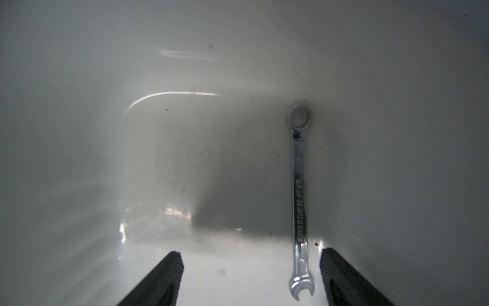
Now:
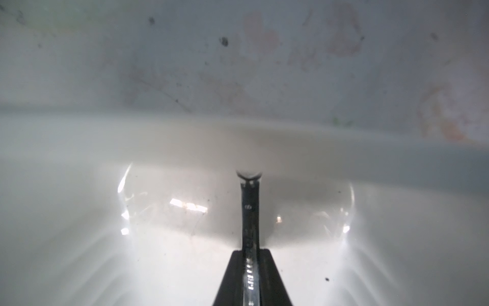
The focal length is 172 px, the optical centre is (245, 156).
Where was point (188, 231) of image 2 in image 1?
[182, 188]
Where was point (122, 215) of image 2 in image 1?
[120, 169]
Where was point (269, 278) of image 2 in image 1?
on the gripper
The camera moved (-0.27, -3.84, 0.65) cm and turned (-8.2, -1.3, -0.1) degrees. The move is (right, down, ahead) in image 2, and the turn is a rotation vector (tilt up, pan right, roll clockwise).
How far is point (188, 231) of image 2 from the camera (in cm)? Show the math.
Match in image 1: (182, 188)
Lens distortion: small, but non-square pixels can throw off triangulation
Depth by eye ≈ 10.1 cm
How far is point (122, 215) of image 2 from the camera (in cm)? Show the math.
Match in image 1: (120, 169)
Lens distortion: small
Without the rotation = (120, 169) rotated by (8.2, 1.3, 0.1) degrees = (126, 144)
Parallax in y = 144 − 215 = -71 px
Pixels from centre = 144 − 156 = -12 px
Depth = (focal length × move down − pixels from centre × move ahead) ÷ parallax = (172 × (-3.84) − (-12) × 0.65) ÷ (-71) = (-660.48 − (-7.8)) ÷ (-71) = -652.68 ÷ (-71) = 9.2 cm
